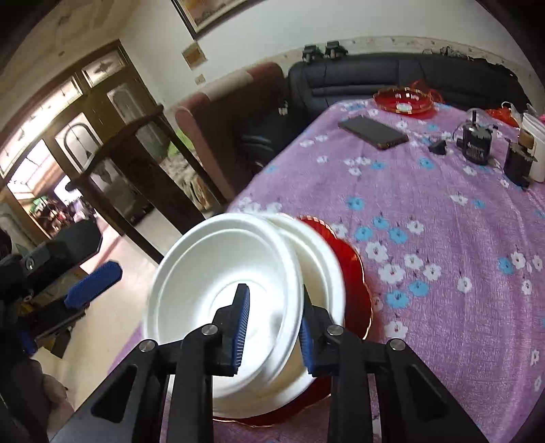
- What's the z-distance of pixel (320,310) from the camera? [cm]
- Roughly 9.2 cm
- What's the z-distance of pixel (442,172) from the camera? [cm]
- Roughly 22.1 cm
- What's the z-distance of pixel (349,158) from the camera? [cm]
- Roughly 31.3 cm
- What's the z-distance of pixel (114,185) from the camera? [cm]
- Roughly 224.8 cm
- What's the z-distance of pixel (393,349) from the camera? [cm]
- Roughly 6.1 cm
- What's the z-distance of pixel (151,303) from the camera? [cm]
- Roughly 14.4 cm
